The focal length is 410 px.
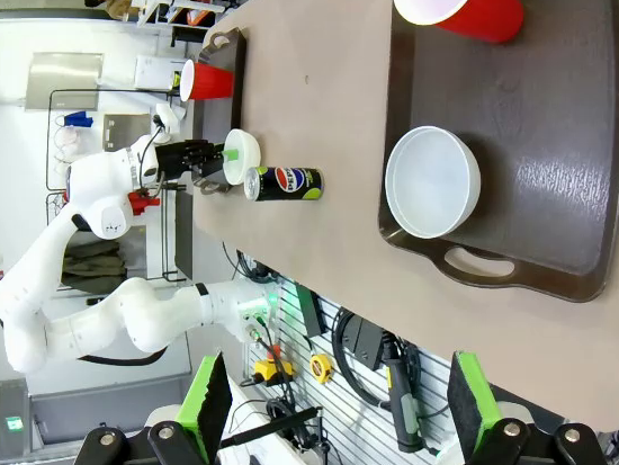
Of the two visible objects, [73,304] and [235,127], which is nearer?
[235,127]

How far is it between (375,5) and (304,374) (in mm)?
851

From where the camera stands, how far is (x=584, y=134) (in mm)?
301

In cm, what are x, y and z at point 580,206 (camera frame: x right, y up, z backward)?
(24.3, 2.5, -31.1)

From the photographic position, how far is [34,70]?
303.8 centimetres

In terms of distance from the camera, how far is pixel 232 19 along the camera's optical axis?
938 millimetres

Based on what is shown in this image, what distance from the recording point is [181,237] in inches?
169.12

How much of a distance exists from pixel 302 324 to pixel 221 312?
215 millimetres

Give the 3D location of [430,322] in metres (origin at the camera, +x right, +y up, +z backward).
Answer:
(0.147, -0.109, -0.474)

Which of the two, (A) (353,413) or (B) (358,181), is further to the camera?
(A) (353,413)

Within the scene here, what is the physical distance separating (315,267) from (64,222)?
0.53 meters

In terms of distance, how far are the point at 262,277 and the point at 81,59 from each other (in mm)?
3507

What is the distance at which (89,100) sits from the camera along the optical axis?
3488 millimetres

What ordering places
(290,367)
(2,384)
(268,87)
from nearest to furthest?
1. (268,87)
2. (290,367)
3. (2,384)

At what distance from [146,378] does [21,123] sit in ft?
9.90

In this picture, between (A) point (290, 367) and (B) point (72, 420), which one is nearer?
(A) point (290, 367)

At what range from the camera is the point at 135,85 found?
3.67 m

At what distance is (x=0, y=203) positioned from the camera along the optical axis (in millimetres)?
3187

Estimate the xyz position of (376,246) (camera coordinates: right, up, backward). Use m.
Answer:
(0.091, -0.018, -0.550)

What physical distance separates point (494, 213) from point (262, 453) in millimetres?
980

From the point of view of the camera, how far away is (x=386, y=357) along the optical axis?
710 millimetres

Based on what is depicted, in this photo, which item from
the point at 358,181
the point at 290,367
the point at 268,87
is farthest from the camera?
the point at 290,367

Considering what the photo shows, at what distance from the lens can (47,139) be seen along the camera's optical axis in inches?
131.38
